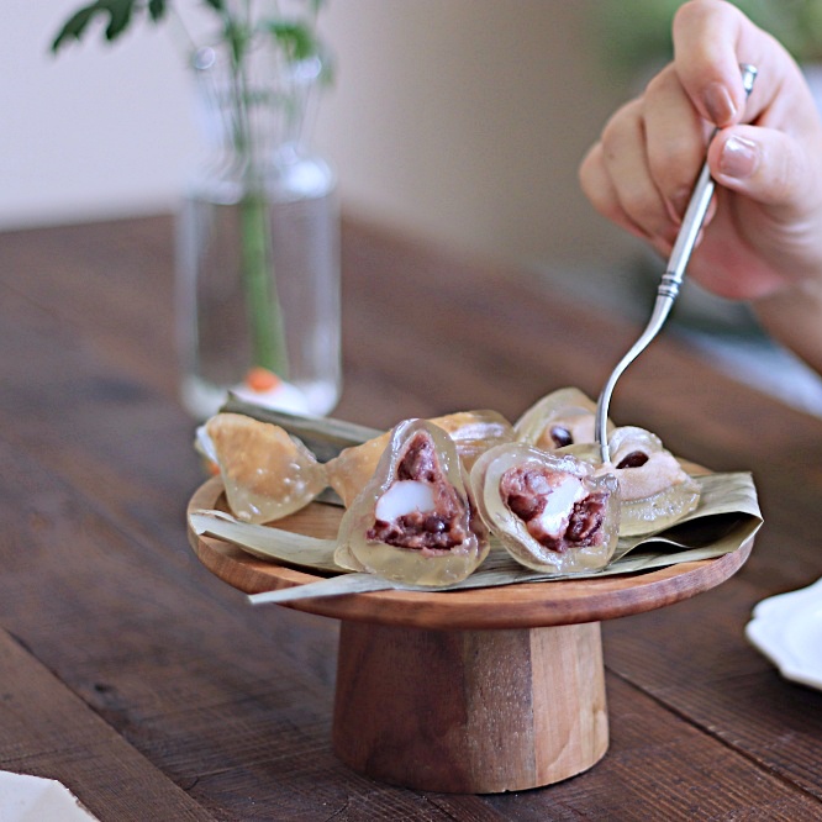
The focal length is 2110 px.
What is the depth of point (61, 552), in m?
0.834
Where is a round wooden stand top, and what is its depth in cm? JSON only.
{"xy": [459, 601], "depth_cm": 61.4}
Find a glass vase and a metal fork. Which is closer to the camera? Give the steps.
Glass vase: at (258, 242), depth ≈ 96.7 cm
Metal fork: at (667, 285), depth ≈ 76.1 cm
Comparison: 76.1 < 96.7
Closer: metal fork
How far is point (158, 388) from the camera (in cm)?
103.2
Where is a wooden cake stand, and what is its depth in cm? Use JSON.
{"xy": [465, 665], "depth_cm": 66.2}
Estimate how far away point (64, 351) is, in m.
1.081
